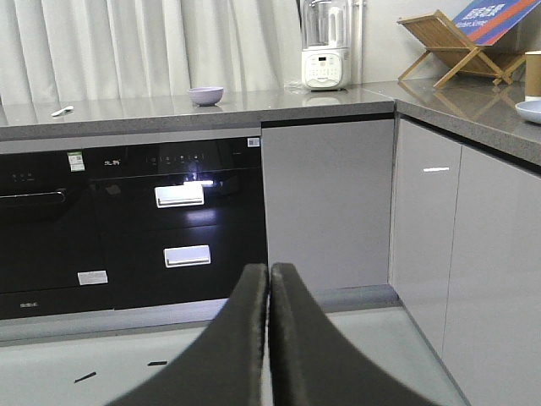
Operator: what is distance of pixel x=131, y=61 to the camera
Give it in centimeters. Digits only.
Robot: 189
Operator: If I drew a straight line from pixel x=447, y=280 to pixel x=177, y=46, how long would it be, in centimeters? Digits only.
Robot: 145
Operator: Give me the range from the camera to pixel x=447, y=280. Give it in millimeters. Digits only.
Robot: 1144
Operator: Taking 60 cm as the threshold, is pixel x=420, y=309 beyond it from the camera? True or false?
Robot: True.
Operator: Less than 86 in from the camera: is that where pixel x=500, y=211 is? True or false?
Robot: True.
